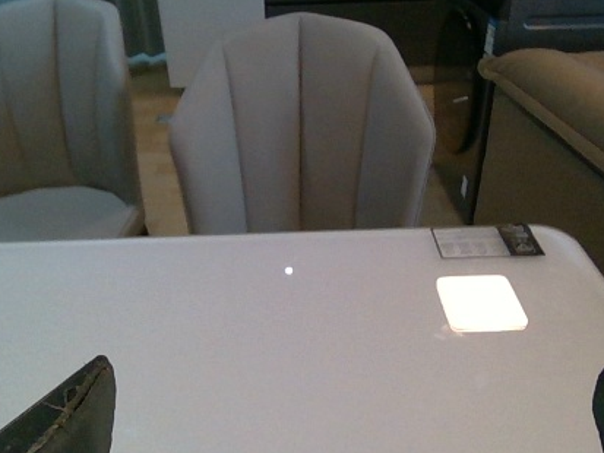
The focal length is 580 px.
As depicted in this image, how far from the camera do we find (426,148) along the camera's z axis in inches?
39.03

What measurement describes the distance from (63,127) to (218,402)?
1.055 metres

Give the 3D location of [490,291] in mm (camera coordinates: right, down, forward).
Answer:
(232, 80, 712)

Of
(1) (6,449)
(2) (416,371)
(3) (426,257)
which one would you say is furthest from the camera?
(3) (426,257)

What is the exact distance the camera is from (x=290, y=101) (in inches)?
40.75

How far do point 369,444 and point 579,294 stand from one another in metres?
0.354

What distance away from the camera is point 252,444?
0.519m

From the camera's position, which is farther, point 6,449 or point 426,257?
point 426,257

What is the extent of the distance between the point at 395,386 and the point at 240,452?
0.551 ft

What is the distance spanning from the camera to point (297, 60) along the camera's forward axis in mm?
1025

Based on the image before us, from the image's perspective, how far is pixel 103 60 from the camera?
128.6 centimetres

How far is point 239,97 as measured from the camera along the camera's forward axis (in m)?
1.024

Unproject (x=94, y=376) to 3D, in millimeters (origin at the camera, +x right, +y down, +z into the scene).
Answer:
(-33, 24, 91)

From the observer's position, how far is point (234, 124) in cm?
103.1

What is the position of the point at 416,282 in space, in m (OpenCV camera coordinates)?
(0.144, 0.071, 0.732)

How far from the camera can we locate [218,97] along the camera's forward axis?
1.014 meters

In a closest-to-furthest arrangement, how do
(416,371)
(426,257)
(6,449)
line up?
(6,449) < (416,371) < (426,257)

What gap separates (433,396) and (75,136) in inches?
44.85

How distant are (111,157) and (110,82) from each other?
0.177 metres

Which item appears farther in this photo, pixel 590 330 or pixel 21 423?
pixel 590 330

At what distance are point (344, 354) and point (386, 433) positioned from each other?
0.111 m

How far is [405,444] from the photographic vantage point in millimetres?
516
